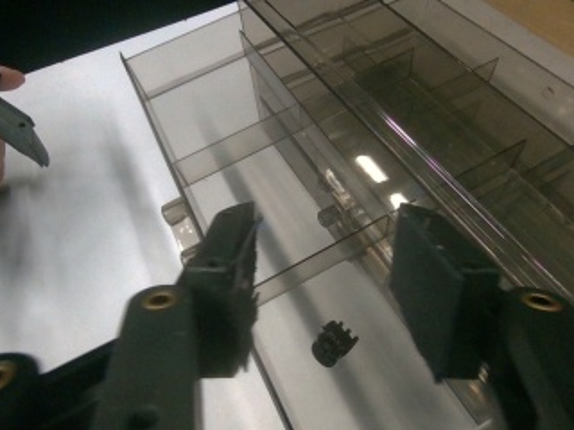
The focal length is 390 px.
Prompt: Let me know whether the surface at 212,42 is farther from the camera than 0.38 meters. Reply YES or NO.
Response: NO

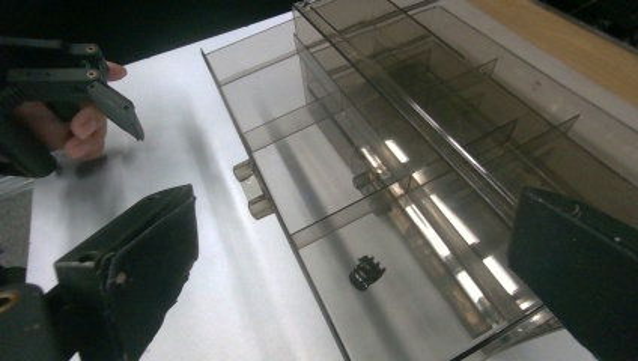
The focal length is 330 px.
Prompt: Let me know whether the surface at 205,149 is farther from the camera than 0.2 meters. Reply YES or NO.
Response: YES

